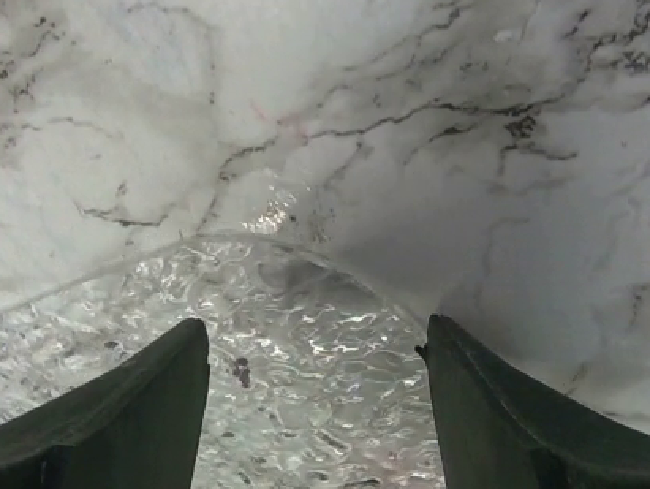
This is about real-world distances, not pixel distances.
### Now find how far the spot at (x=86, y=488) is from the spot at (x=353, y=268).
About 3.4 inches

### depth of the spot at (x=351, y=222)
About 5.8 inches

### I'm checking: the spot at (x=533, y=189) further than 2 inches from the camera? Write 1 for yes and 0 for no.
1

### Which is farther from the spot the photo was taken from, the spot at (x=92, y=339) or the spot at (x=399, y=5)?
The spot at (x=92, y=339)

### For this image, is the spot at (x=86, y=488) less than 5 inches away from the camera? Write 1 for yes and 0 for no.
1

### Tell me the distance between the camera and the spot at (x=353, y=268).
About 6.0 inches

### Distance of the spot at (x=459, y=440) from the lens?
About 4.4 inches

